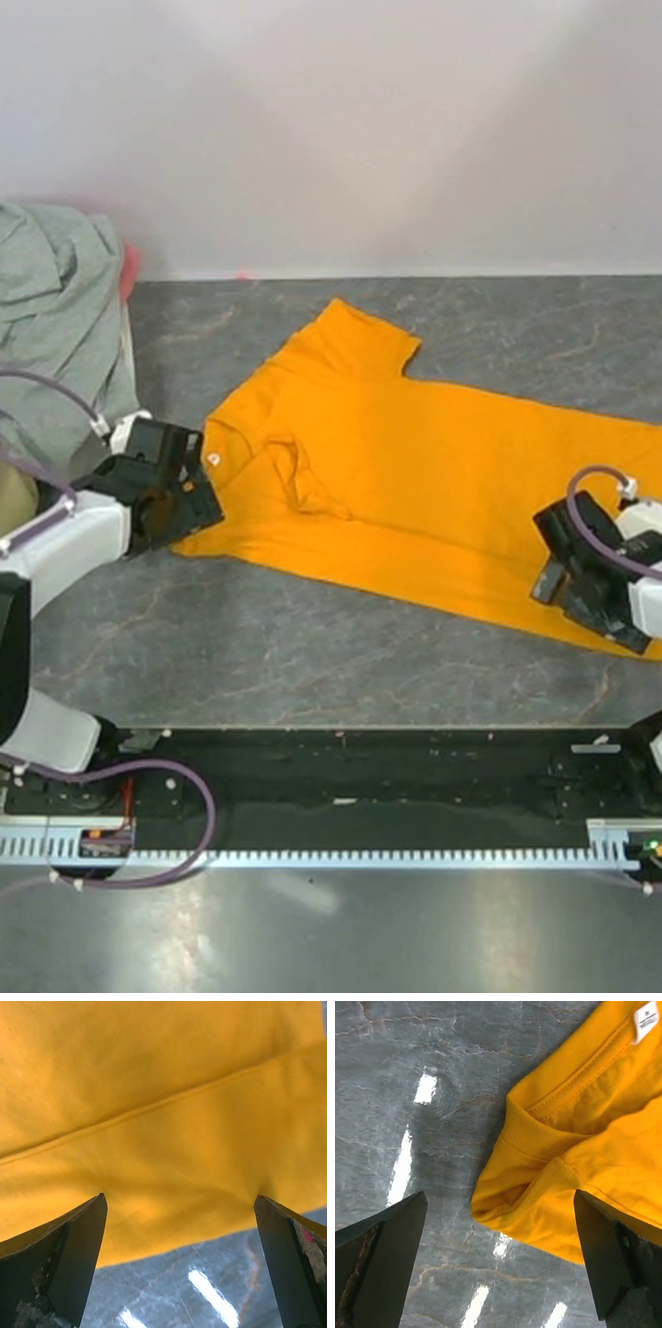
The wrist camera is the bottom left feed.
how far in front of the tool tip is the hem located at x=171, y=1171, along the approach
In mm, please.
About 15 mm along the axis.

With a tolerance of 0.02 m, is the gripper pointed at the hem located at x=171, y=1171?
yes

